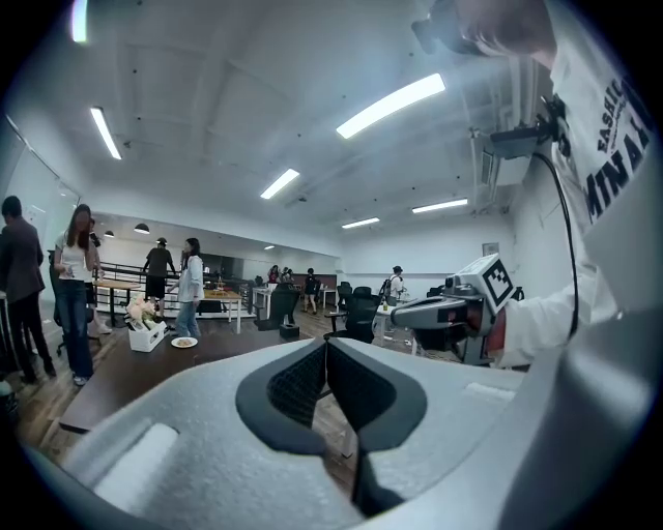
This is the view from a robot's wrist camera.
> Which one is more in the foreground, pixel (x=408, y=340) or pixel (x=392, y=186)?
pixel (x=408, y=340)
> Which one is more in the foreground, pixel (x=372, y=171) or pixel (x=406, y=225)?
pixel (x=372, y=171)
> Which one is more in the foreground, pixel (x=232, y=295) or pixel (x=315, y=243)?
pixel (x=232, y=295)
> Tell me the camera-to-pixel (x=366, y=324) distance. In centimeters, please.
approx. 172 cm
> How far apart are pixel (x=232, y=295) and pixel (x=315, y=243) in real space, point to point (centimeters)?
approx. 329 cm
